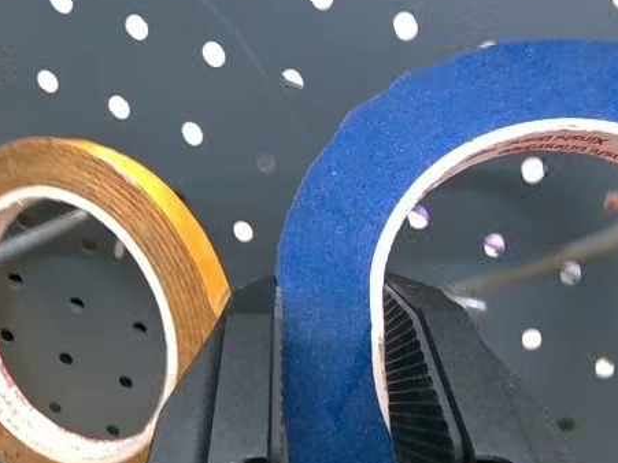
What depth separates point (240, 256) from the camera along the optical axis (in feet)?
0.504

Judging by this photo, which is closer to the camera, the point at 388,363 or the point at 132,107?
the point at 388,363

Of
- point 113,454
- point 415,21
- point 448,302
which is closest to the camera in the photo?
point 448,302

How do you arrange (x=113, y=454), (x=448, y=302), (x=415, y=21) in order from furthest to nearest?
(x=113, y=454)
(x=415, y=21)
(x=448, y=302)

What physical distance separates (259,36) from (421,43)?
0.042m

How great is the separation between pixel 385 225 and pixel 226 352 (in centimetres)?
3.9

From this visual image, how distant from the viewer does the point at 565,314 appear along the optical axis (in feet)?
0.495

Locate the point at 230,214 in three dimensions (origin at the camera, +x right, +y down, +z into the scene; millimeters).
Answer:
(-22, -5, 153)

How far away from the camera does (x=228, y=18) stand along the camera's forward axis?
14.1cm

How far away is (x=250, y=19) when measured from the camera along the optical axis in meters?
0.142

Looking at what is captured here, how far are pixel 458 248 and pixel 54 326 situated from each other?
12.8 cm

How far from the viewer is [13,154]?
0.461 feet

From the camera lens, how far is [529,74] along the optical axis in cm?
10.0

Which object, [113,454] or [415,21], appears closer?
[415,21]

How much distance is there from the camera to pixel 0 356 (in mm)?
176

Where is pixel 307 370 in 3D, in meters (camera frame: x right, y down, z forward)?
(0.000, 0.024, 0.092)

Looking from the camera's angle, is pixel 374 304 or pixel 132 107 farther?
pixel 132 107

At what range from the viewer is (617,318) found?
150mm

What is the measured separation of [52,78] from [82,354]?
87 millimetres

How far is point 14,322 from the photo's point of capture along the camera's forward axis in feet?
0.563

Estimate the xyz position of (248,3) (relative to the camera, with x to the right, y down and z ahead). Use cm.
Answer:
(-1.6, -5.9, 14.0)

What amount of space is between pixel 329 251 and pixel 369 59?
0.066 meters
